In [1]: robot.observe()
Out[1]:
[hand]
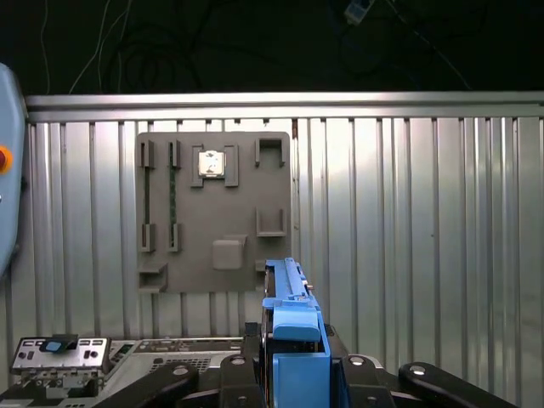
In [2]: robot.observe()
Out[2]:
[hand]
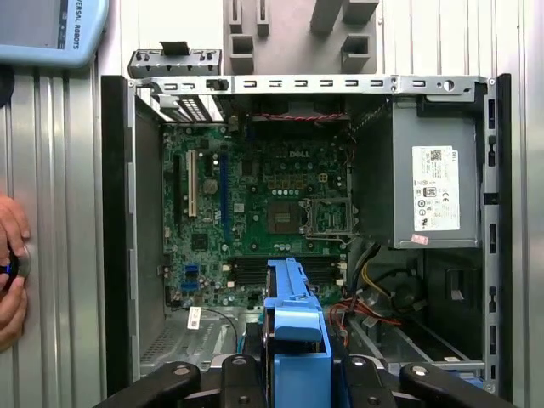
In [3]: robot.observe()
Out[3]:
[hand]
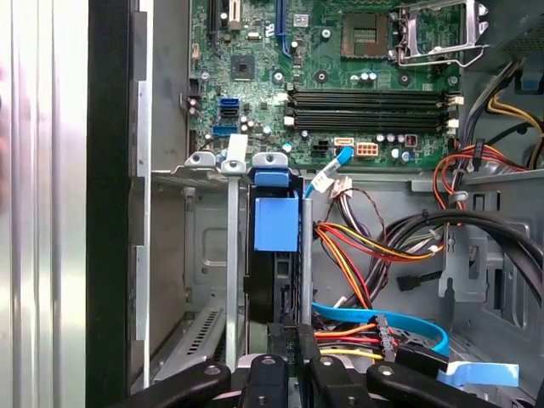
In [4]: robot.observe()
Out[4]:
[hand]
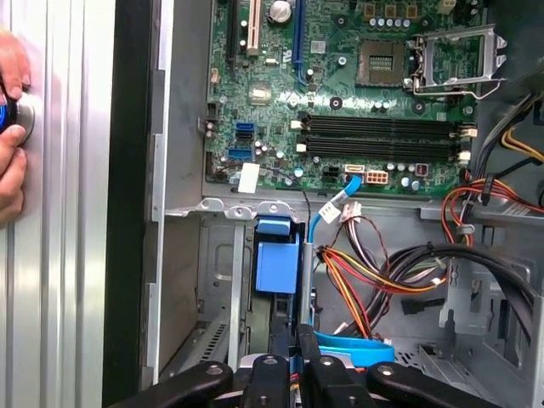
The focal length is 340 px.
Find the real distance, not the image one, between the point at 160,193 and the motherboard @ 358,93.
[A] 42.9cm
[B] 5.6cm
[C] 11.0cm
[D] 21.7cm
D
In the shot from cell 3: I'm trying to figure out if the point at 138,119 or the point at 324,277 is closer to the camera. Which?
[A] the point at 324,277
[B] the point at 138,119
B
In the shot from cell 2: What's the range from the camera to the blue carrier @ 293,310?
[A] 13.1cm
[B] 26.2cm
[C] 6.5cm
A
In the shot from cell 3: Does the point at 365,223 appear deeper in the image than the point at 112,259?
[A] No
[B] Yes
B
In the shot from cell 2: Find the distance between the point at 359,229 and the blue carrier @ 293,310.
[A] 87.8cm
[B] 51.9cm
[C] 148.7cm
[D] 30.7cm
D
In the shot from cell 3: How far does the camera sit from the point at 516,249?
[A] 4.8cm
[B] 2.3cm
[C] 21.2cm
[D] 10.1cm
C
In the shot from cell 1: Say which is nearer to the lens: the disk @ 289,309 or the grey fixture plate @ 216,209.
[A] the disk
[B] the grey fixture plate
A
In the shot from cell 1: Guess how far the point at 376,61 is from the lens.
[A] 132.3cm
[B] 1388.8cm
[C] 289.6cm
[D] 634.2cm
A
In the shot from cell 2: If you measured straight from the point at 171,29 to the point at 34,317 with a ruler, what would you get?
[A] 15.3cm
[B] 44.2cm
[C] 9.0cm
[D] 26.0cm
B
